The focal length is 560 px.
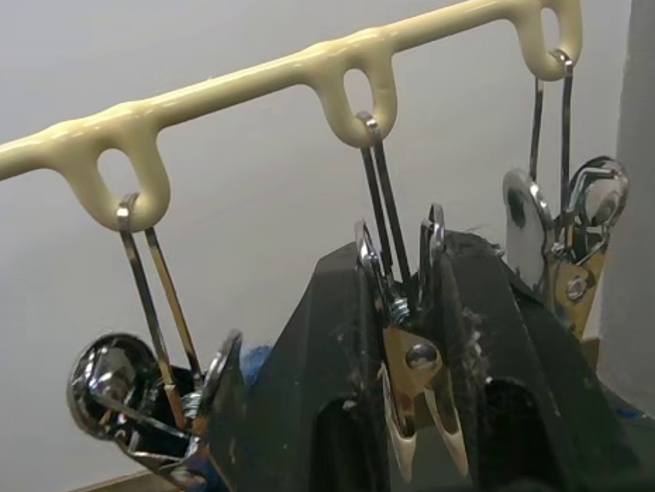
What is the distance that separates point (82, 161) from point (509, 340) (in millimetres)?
79

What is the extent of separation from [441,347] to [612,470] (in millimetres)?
46

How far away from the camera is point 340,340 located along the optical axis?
2.89 inches

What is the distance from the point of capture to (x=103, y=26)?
67.1cm

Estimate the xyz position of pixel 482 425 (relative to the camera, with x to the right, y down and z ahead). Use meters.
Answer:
(0.018, 0.021, 0.065)

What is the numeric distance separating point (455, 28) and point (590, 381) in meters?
0.08

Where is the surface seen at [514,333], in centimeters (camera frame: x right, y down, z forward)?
(2.3, 1.1, 6.9)

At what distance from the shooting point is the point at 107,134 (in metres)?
0.10

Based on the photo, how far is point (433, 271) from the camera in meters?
0.09

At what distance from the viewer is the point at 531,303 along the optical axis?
0.07 meters

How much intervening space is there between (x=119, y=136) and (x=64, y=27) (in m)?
0.66

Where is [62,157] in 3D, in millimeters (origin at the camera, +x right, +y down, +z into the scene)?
(-46, -16, 101)

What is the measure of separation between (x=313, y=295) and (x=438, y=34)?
2.35 inches

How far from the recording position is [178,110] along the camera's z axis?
106 millimetres

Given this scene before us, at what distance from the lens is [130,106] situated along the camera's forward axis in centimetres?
10.4

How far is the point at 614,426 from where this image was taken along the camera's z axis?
2.36 inches

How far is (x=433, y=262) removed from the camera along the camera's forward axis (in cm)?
9.2
